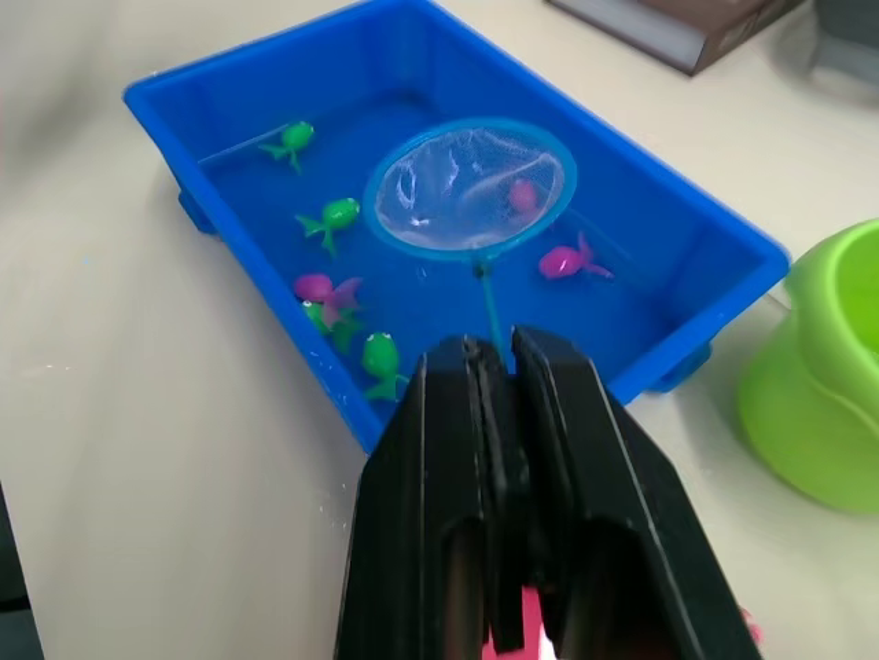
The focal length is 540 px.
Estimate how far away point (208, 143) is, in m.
0.329
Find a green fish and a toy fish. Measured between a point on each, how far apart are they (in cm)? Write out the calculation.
Green fish: pixel (297, 136), depth ≈ 34.7 cm
Toy fish: pixel (379, 360), depth ≈ 25.6 cm
Gap in the image plane ≈ 15.2 cm
Depth gap = 34.7 − 25.6 = 9.1 cm
Distance = √(gap in the image plane² + depth gap²) = √(15.2² + 9.1²) = 17.7 cm
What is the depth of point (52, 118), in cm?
39.5
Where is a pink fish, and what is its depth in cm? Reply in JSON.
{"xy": [309, 288], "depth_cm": 28.0}
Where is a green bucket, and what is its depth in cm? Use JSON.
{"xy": [811, 388], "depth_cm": 21.2}
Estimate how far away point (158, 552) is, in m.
0.229
